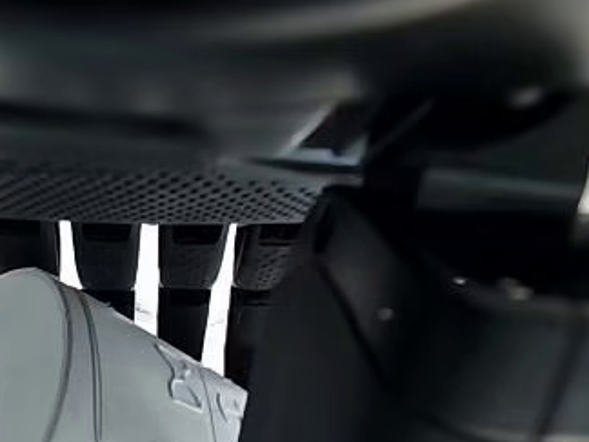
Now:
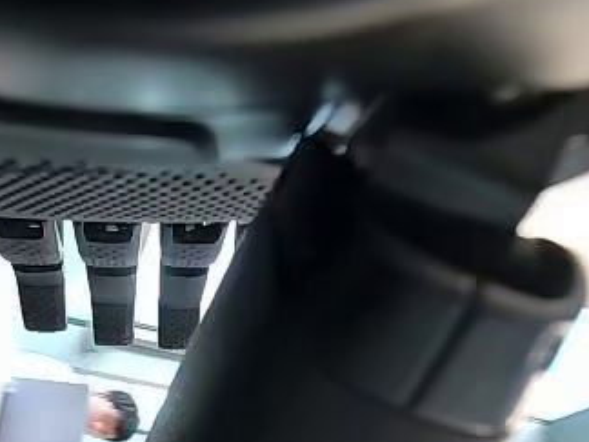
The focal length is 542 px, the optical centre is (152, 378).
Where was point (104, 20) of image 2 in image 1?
on the gripper
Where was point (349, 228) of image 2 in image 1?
on the gripper
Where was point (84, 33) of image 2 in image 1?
on the gripper
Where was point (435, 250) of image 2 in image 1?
on the gripper
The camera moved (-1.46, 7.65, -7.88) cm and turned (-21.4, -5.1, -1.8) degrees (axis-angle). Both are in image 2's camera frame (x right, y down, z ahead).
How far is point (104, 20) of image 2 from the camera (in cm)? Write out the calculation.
Match in image 1: it moves with the camera, so can't triangulate
Depth ≈ 4.1 cm
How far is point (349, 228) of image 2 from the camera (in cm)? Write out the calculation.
Match in image 1: it moves with the camera, so can't triangulate
Depth ≈ 4.7 cm
